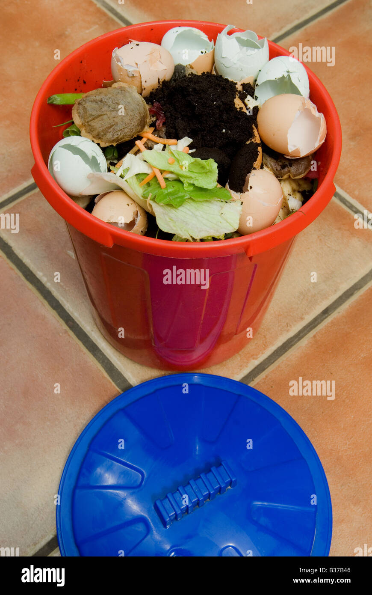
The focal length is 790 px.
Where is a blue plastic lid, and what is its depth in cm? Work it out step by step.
Position in the image: (194, 476)
Edge pixels: (63, 474), (325, 478)
Apparent size = sqrt((325 - 63)^2 + (478 - 474)^2) = 262 px
Actual size ≈ 20.1 cm
Depth = focal length * actual size / apparent size = 790 * 20.1 / 262 = 60.6 cm
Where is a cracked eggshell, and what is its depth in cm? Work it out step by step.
Position in the image: (291, 125)
Edge pixels: (260, 109), (323, 141)
Apparent size = sqrt((323 - 260)^2 + (141 - 109)^2) = 71 px
Actual size ≈ 5.1 cm
Depth = focal length * actual size / apparent size = 790 * 5.1 / 71 = 56.7 cm
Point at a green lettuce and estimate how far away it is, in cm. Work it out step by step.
Position in the image: (198, 218)
Edge pixels: (157, 219), (239, 217)
Apparent size = sqrt((239 - 157)^2 + (219 - 217)^2) = 82 px
Actual size ≈ 5.5 cm
Depth = focal length * actual size / apparent size = 790 * 5.5 / 82 = 53.0 cm
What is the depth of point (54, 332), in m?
0.687
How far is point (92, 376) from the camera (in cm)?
66.9
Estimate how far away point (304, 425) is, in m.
0.654
